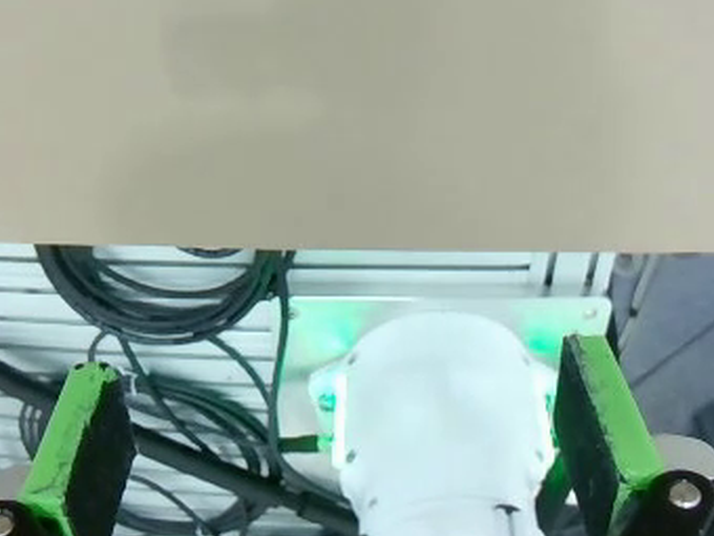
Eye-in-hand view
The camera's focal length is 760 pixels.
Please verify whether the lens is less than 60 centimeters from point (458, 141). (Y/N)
Y
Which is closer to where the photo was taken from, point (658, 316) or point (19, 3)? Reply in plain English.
Point (19, 3).
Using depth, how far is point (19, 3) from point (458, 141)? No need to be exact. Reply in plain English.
It comes to 18 centimeters.
